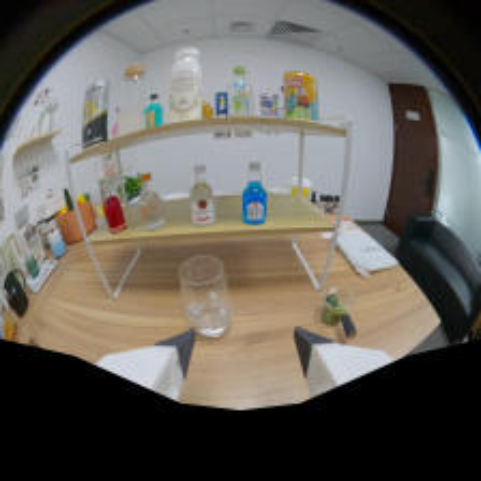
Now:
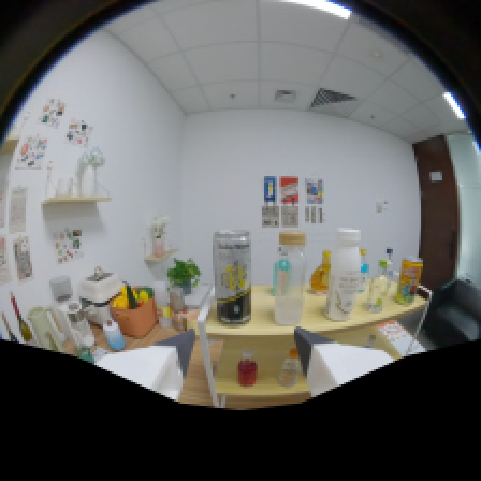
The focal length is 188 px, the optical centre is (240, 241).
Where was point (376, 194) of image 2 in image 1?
[340, 114]
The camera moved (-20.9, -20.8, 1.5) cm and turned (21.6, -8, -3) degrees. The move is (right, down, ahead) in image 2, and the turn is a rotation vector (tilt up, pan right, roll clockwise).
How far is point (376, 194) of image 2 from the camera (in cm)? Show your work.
Match in image 1: (340, 114)
Lens distortion: too large to triangulate
Depth by eye ≈ 189.1 cm
